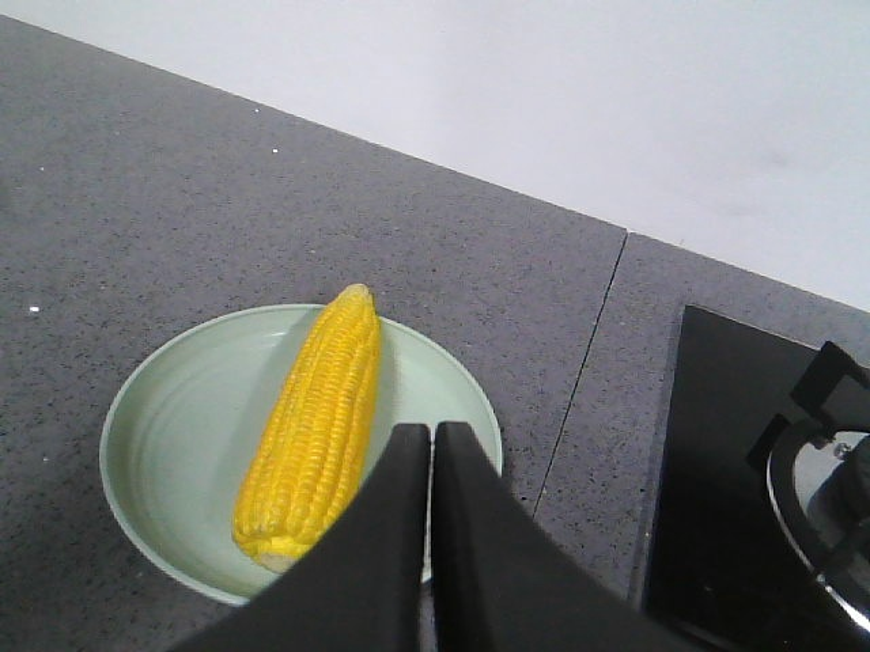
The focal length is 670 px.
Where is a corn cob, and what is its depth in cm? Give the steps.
Position in the image: (301, 482)
Edge pixels: (273, 409), (365, 447)
Apparent size = √((365 − 273)² + (447 − 409)²) = 100 px
Physical size ≈ 4.7 cm
Depth = focal length × physical size ÷ apparent size = 670 × 4.7 ÷ 100 = 31.5 cm
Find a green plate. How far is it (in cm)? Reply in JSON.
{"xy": [185, 420], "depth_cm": 35.0}
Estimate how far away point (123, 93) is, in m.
0.660
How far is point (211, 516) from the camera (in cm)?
31.2
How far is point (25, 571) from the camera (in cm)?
28.5
